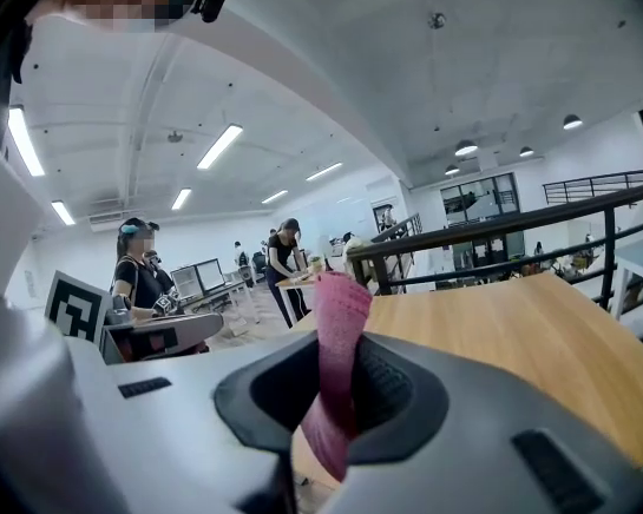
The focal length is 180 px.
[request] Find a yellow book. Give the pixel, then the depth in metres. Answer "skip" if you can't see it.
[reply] skip
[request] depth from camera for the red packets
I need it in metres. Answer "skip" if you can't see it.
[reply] skip
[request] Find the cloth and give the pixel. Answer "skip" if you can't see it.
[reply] <335, 361>
